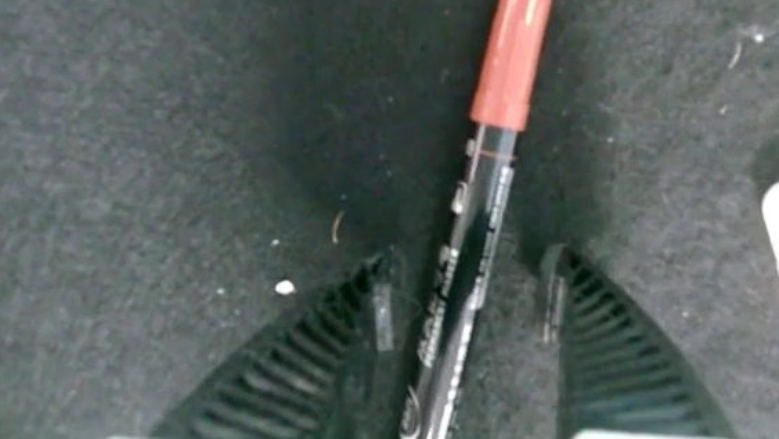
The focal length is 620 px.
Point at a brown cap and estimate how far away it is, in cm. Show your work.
Pixel: (501, 100)
Edges: (487, 49), (537, 61)
Size in pixels = sqrt((537 - 487)**2 + (61 - 49)**2) = 51 px
Real size ~ 1.0 cm
Depth = focal length * real size / size in pixels = 620 * 1.0 / 51 = 12.2 cm
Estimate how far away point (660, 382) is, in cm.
9.3
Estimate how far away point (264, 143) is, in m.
0.136
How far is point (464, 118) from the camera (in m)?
0.136
